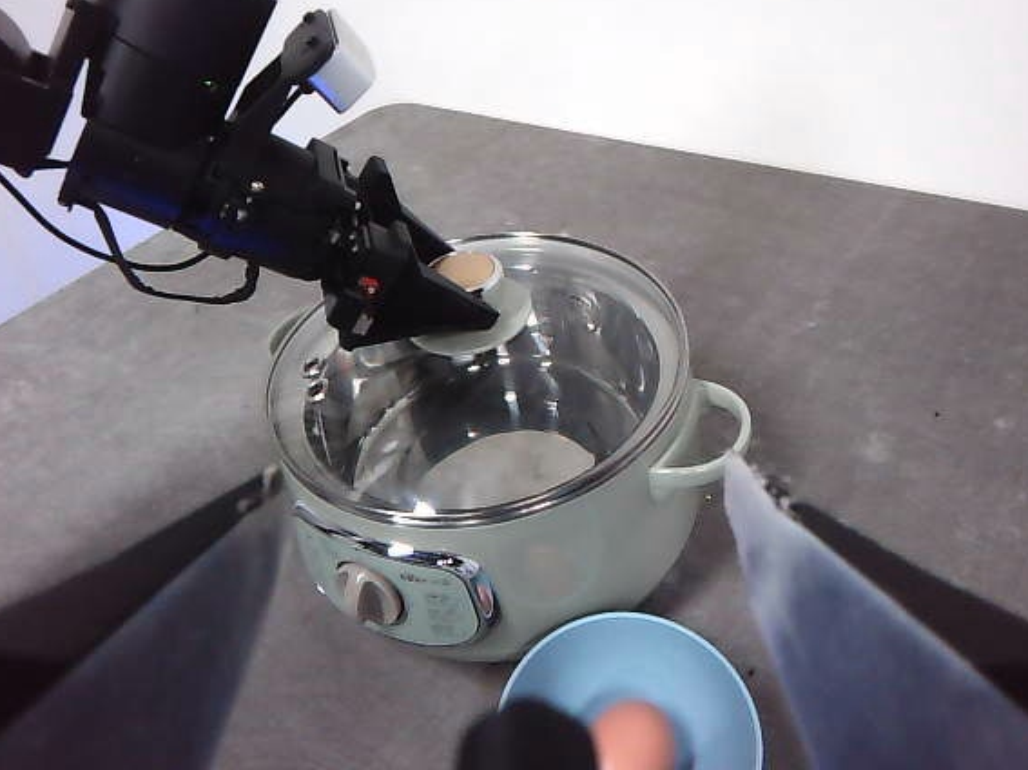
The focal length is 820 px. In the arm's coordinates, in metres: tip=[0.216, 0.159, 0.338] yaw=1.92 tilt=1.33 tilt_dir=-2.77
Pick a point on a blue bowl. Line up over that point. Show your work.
Blue bowl: pixel (602, 660)
Where the gripper would land: below the image
Gap right in the image ~ 0.021 m
Gap up in the image ~ 0.151 m
Image right, in the arm's axes = (cos(yaw), sin(yaw)) = (cos(1.92), sin(1.92)) = (-0.342, 0.940)
Image up, in the arm's axes = (-sin(yaw), cos(yaw)) = (-0.940, -0.342)
Move = gap right * image right + gap up * image up = 0.021 * (-0.342, 0.940) + 0.151 * (-0.940, -0.342) = (-0.149, -0.032) m
New position = tip + move = (0.216, 0.159) + (-0.149, -0.032) = (0.067, 0.127) m
Distance to move = sqrt((-0.149)**2 + (-0.032)**2) = 0.152 m
Lined up already (within 0.02 m)? 0.152 >= 0.02, so no
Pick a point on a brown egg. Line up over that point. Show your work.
Brown egg: pixel (631, 732)
Where the gripper would land: below the image
Gap right in the image ~ 0.031 m
Gap up in the image ~ 0.112 m
Image right, in the arm's axes = (cos(yaw), sin(yaw)) = (cos(1.92), sin(1.92)) = (-0.342, 0.940)
Image up, in the arm's axes = (-sin(yaw), cos(yaw)) = (-0.940, -0.342)
Move = gap right * image right + gap up * image up = 0.031 * (-0.342, 0.940) + 0.112 * (-0.940, -0.342) = (-0.116, -0.009) m
New position = tip + move = (0.216, 0.159) + (-0.116, -0.009) = (0.100, 0.150) m
Distance to move = sqrt((-0.116)**2 + (-0.009)**2) = 0.116 m
Lined up already (within 0.02 m)? 0.116 >= 0.02, so no
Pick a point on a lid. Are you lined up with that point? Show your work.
Lid: pixel (405, 433)
Where the gripper would land: below the image
Gap right in the image ~ -0.098 m
Gap up in the image ~ 0.318 m
Image right, in the arm's axes = (cos(yaw), sin(yaw)) = (cos(1.92), sin(1.92)) = (-0.342, 0.940)
Image up, in the arm's axes = (-sin(yaw), cos(yaw)) = (-0.940, -0.342)
Move = gap right * image right + gap up * image up = -0.098 * (-0.342, 0.940) + 0.318 * (-0.940, -0.342) = (-0.265, -0.201) m
New position = tip + move = (0.216, 0.159) + (-0.265, -0.201) = (-0.049, -0.042) m
Distance to move = sqrt((-0.265)**2 + (-0.201)**2) = 0.333 m
Lined up (within 0.02 m)? 0.333 >= 0.02, so no
